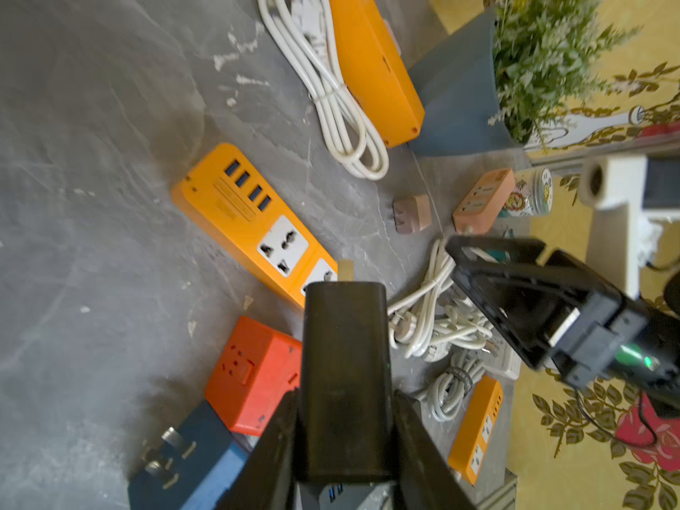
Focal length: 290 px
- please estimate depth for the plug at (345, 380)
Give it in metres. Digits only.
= 0.083
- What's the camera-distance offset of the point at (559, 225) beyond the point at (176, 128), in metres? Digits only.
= 0.531
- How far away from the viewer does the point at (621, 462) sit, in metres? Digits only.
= 0.574
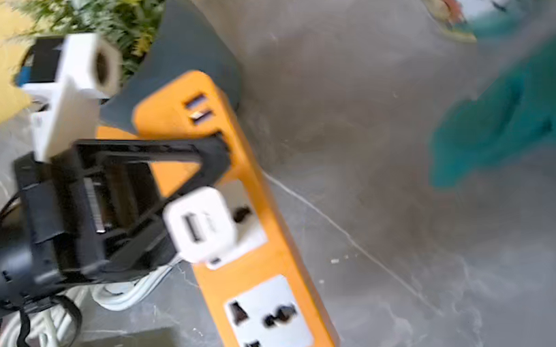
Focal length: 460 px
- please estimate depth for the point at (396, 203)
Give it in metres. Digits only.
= 0.338
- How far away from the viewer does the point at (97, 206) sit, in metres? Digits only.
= 0.208
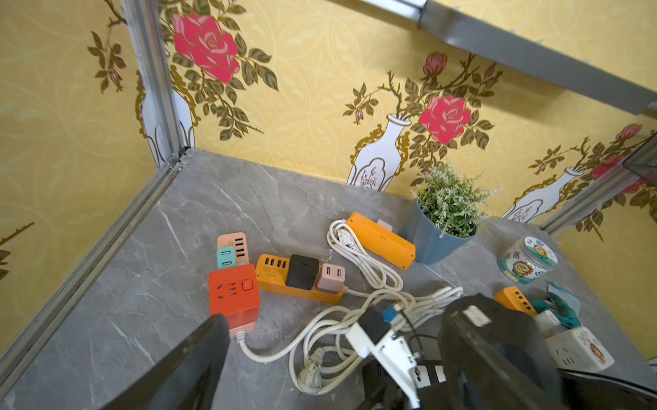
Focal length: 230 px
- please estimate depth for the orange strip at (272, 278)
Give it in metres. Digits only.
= 0.392
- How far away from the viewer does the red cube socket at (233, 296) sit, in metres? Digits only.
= 0.298
